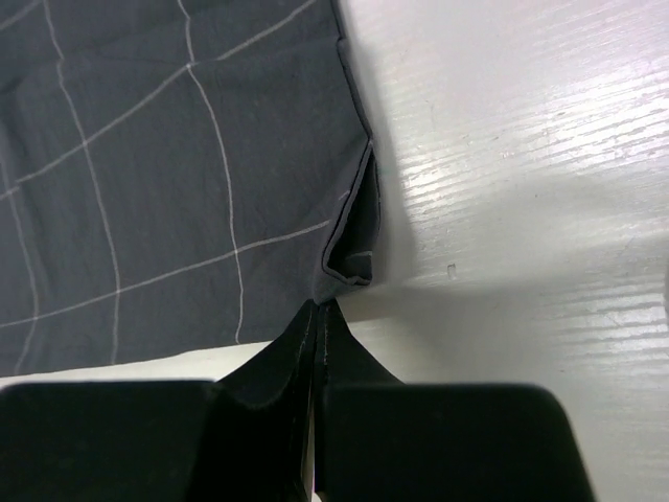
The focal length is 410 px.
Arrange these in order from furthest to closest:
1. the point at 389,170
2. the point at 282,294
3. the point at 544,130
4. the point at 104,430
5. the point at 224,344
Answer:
the point at 224,344 > the point at 282,294 > the point at 389,170 > the point at 544,130 > the point at 104,430

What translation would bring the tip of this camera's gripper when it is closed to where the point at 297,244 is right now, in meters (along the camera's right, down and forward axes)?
(-0.011, -0.023, 0.024)

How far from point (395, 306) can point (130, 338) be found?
16.0cm

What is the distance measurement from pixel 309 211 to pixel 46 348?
8.82 inches

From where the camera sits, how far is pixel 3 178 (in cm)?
27.0

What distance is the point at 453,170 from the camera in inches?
5.78

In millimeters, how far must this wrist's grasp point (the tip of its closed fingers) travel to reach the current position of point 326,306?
17

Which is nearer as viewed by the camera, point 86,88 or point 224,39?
point 224,39

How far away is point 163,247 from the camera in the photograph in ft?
0.690

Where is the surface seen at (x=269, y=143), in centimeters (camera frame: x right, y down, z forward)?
(-2.8, -4.6, 17.2)

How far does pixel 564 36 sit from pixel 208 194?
0.496 ft

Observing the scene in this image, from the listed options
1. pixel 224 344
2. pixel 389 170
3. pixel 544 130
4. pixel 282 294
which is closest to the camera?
pixel 544 130

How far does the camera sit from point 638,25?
11.9cm

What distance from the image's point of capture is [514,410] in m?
0.032

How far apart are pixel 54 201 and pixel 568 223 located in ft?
0.902

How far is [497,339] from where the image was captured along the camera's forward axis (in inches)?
5.82

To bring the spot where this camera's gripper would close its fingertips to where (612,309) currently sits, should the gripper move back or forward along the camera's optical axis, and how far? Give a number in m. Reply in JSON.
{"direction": "back", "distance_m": 0.018}

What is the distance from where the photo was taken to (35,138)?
0.250m

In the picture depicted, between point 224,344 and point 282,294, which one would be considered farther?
point 224,344

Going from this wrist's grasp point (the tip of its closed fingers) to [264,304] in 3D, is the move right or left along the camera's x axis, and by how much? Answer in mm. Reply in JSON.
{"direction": "left", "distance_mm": 27}

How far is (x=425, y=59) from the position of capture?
0.146m

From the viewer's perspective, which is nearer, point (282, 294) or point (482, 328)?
point (482, 328)

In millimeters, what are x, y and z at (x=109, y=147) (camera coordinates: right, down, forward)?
(-122, -57, 220)

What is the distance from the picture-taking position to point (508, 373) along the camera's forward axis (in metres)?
0.148

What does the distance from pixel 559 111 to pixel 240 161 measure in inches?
4.86

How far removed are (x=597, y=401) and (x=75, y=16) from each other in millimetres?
294

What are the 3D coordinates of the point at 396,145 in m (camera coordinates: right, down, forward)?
(0.023, -0.040, 0.154)
